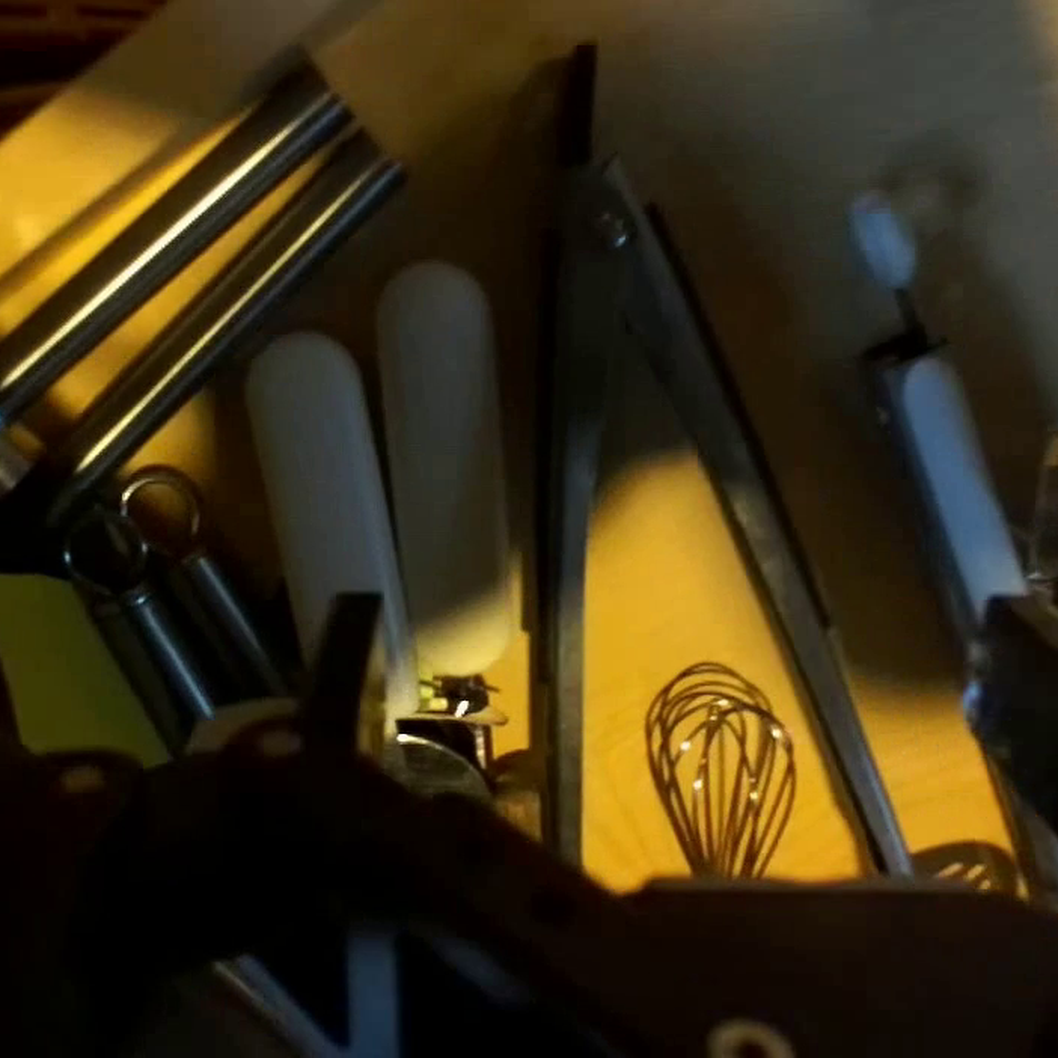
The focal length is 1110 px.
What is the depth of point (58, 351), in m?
0.26
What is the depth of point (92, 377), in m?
0.27
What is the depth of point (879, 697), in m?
0.32
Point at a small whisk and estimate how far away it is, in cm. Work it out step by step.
Position in the image: (721, 764)
Edge pixels: (651, 779), (795, 762)
Span in the image = √((795 - 651)² + (779 - 762)²) = 145 px
True span ≈ 4.2 cm
Distance from the camera = focal length × true span / span in the image = 1110 × 4.2 / 145 = 32.2 cm
